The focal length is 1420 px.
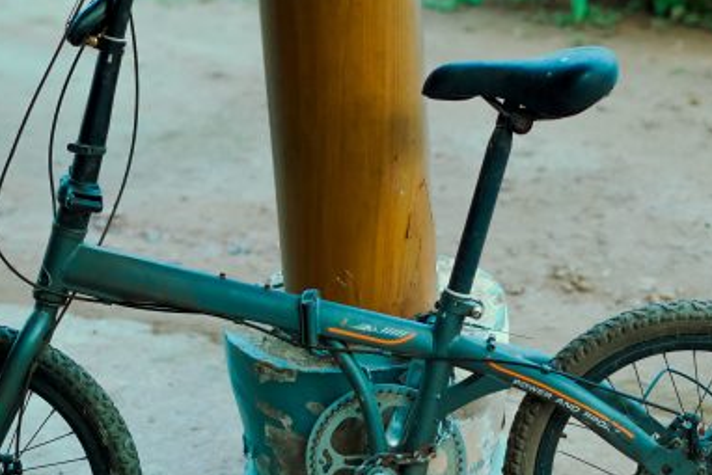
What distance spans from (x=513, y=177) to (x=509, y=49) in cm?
129

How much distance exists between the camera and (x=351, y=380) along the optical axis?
3109mm

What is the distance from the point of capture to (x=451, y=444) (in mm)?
3289

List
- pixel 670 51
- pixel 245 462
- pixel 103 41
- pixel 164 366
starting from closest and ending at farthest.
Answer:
pixel 103 41
pixel 245 462
pixel 164 366
pixel 670 51

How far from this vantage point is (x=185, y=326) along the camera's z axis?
4.81 metres

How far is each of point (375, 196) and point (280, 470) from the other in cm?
73

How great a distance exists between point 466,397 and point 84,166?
98 cm

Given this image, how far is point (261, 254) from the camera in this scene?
526cm

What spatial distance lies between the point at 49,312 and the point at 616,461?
176cm

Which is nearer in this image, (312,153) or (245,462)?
(312,153)

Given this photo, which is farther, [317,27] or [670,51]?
[670,51]

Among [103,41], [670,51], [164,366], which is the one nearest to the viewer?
[103,41]

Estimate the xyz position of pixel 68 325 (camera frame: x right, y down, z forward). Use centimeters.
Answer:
(-98, 30, 481)

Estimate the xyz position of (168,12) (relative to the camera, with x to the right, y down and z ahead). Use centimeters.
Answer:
(-101, -122, 762)

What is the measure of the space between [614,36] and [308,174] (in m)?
4.11

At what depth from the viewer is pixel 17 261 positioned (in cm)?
524

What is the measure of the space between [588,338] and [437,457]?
0.48 metres

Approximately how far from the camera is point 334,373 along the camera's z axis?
3264 millimetres

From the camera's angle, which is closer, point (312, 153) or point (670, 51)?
point (312, 153)

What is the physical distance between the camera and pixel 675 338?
311cm

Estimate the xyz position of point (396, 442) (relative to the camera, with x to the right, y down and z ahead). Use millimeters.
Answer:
(89, 459, 3169)

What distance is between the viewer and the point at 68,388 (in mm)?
3123

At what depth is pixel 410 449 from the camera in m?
3.15
